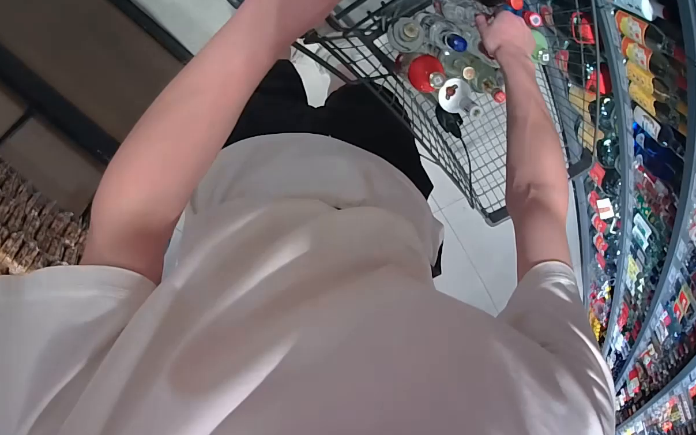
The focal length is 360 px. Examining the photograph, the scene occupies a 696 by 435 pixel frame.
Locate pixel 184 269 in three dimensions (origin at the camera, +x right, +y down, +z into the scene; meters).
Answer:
(-0.116, 0.037, 0.233)

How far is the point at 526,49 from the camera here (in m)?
0.488

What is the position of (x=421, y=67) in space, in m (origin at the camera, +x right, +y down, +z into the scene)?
(0.166, -0.316, 0.699)

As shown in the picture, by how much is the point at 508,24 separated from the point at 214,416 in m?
0.646

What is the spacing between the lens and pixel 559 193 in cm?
35.8

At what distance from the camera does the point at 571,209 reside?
5.831 ft

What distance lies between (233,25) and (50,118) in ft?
1.977

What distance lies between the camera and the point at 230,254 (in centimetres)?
25.6

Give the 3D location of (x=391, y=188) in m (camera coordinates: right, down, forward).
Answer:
(0.055, -0.036, 0.443)

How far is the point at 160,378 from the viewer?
160 millimetres

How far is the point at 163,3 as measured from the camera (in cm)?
95.6

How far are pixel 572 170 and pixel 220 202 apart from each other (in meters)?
0.864

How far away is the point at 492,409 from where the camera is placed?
0.640 ft

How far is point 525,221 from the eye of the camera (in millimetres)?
361

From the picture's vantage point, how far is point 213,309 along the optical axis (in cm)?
20.8
